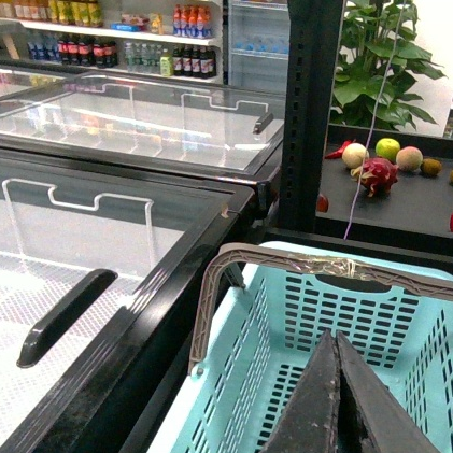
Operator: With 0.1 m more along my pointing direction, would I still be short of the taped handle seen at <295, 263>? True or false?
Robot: true
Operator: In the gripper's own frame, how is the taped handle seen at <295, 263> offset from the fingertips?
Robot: left 0.002 m, then down 0.127 m, then forward 0.259 m
